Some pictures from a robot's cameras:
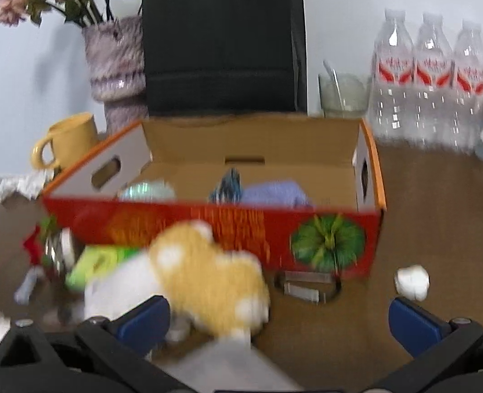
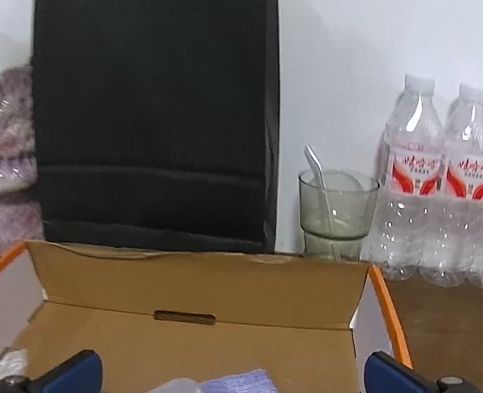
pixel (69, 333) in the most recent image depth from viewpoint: 33.2 centimeters
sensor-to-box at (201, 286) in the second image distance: 34.7 centimeters
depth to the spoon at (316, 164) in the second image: 45.7 centimeters
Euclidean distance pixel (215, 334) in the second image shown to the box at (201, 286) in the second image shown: 4.4 centimeters
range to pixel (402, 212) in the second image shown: 40.0 centimeters
